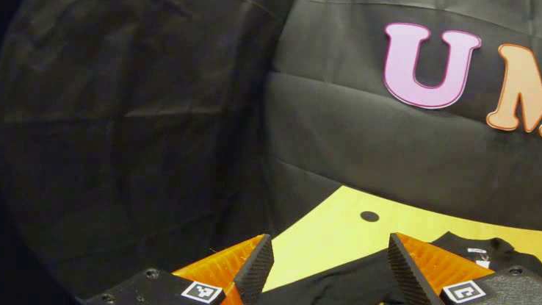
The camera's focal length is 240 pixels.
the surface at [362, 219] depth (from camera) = 55 centimetres.
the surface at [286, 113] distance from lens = 93 centimetres.
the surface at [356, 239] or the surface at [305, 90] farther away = The surface at [305, 90].
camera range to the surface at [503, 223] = 44 centimetres.
